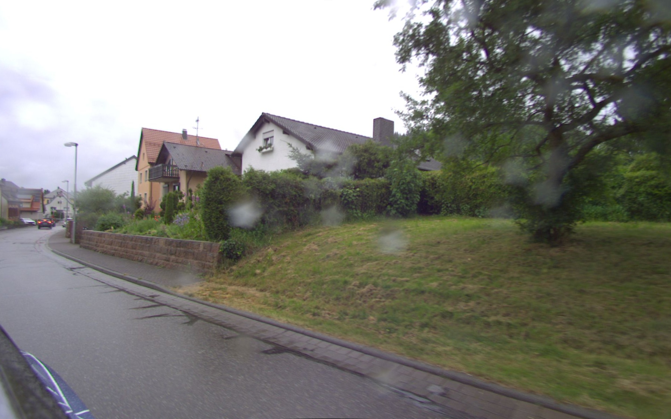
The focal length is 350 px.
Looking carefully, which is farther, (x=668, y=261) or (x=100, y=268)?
(x=100, y=268)

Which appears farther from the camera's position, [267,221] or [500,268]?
[267,221]

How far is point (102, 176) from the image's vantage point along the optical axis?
5453 cm

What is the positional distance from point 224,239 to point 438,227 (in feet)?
19.2

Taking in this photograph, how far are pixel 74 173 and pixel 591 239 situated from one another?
27.3 meters

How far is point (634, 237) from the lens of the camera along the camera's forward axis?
20.0 ft

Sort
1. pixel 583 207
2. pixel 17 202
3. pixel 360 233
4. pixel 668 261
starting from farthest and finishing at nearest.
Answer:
pixel 17 202, pixel 360 233, pixel 583 207, pixel 668 261

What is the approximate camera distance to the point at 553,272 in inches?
209

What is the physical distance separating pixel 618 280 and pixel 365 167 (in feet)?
34.1

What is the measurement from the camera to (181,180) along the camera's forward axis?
103 ft

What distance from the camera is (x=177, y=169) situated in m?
29.5

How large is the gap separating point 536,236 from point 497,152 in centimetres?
265

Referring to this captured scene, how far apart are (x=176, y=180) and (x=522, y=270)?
103ft

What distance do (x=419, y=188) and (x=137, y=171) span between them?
45.7m

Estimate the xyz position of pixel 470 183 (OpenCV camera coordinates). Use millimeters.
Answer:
(5599, -974, 13936)

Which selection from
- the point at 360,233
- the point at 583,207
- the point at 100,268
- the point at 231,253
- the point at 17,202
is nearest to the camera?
the point at 583,207

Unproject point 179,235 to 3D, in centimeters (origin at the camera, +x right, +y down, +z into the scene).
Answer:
(-513, 91, 1184)

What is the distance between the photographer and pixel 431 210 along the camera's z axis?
635 inches

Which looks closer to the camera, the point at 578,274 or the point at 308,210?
the point at 578,274

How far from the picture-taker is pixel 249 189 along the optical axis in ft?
32.1

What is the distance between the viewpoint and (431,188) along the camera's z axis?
1520 cm

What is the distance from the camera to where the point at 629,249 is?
17.9ft

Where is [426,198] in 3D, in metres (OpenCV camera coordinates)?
(4.64, -0.44, 16.86)
